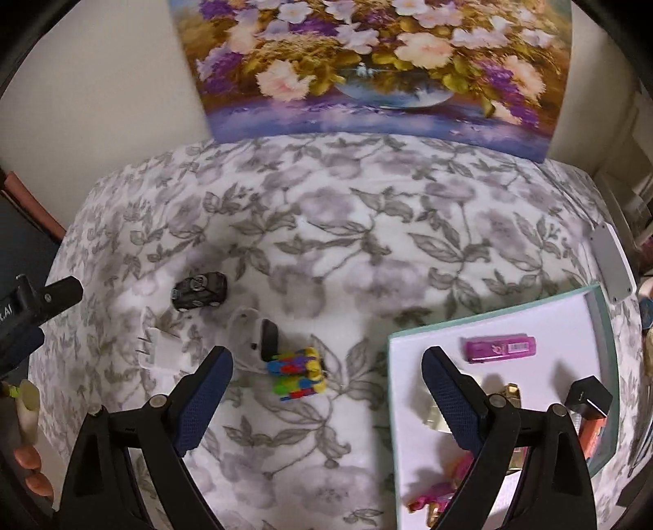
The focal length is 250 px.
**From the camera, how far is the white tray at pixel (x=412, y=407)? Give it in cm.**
About 18.1 cm.

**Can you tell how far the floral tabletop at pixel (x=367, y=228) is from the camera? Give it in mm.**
About 257 mm.

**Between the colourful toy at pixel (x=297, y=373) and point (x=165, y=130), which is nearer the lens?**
The colourful toy at pixel (x=297, y=373).

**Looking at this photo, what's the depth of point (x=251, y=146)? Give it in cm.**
About 35.1 cm.

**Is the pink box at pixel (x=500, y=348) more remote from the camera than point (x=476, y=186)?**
No.

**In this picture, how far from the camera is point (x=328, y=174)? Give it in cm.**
About 29.9 cm.

